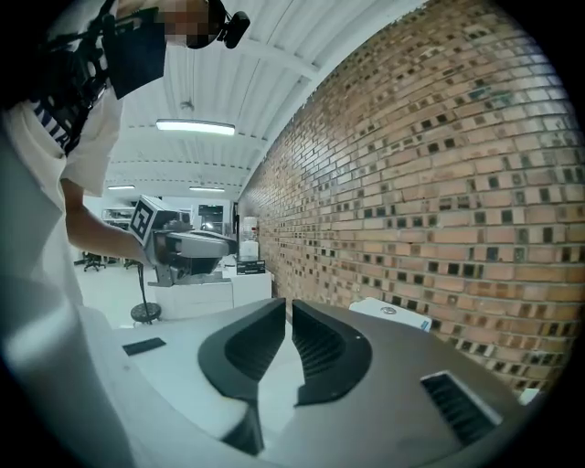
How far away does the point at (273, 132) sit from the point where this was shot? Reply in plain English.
Around 2.02 m.
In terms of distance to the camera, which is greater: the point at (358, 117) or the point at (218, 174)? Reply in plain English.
The point at (218, 174) is the farther one.
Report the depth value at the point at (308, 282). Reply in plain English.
It's about 1.15 m away.
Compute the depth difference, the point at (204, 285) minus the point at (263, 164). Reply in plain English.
Depth difference is -1.09 m.
